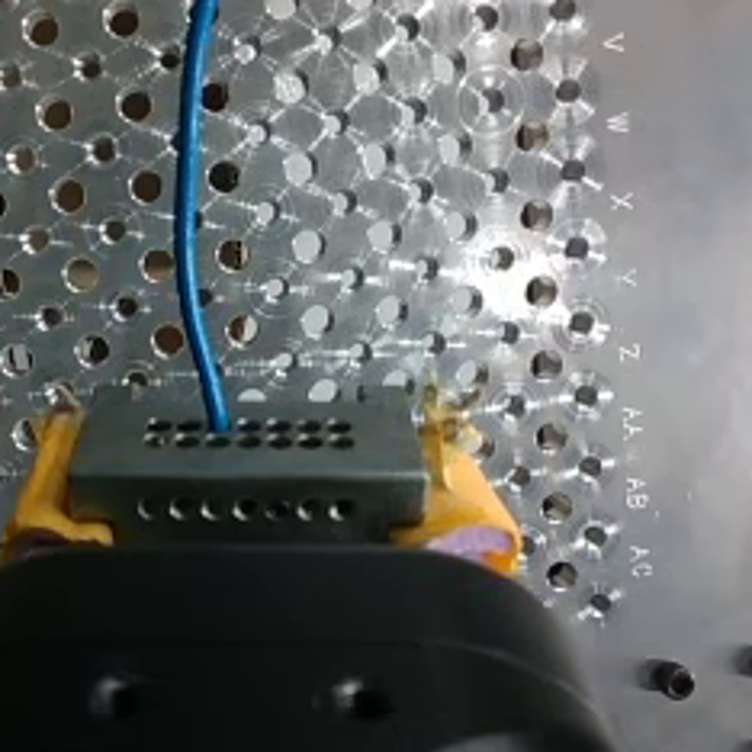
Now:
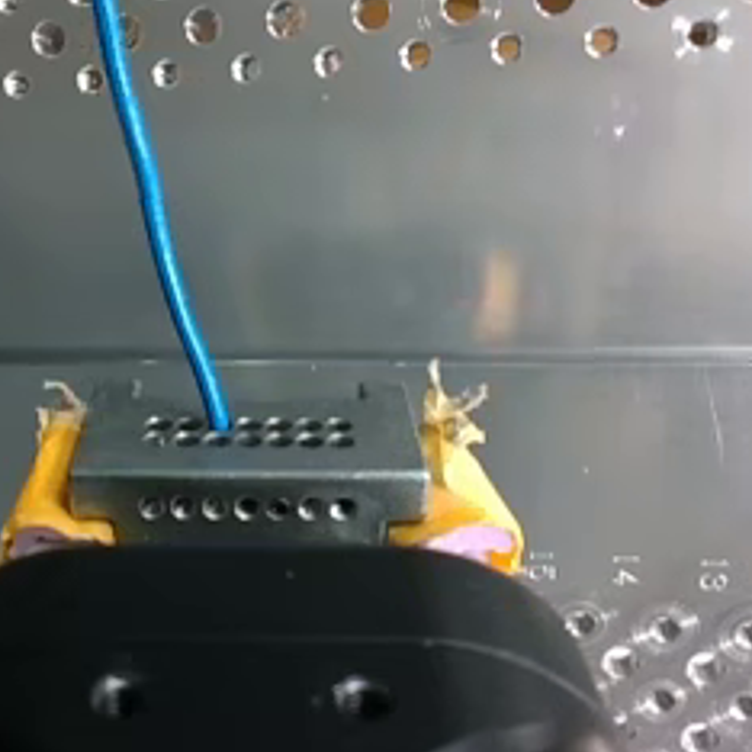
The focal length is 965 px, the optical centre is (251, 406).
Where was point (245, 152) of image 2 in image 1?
out of view
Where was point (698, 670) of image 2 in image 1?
out of view
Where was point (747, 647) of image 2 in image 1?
out of view
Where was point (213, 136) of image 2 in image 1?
out of view
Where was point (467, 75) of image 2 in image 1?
out of view
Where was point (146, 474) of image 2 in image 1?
moved
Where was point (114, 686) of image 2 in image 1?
on the gripper
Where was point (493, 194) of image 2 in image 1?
out of view
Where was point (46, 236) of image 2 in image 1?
out of view
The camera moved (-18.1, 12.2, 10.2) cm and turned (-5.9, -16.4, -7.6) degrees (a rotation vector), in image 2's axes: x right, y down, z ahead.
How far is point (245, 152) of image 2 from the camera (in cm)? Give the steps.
Match in image 1: out of view, so can't triangulate
Estimated depth ≈ 23.7 cm
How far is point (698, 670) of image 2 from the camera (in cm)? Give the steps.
Match in image 1: out of view, so can't triangulate
Estimated depth ≈ 24.3 cm
